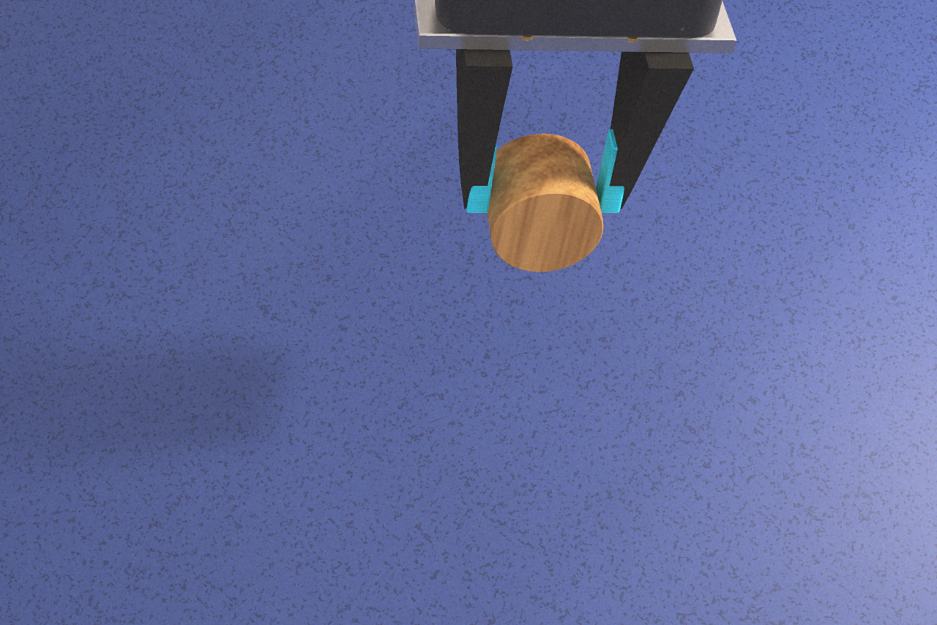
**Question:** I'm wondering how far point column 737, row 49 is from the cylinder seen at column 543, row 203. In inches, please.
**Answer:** Best guess: 9.5 inches.

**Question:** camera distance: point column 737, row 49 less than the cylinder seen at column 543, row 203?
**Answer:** No

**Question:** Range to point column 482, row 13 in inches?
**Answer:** The depth is 17.2 inches.

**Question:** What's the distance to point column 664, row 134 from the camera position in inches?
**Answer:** I'd say 26.3 inches.

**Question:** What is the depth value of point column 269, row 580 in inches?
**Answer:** 21.9 inches, roughly.

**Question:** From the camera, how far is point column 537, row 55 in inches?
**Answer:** The depth is 27.1 inches.

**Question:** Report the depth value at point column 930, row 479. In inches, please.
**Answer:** It's about 23.0 inches away.

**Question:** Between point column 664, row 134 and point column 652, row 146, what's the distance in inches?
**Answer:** approx 7.2 inches

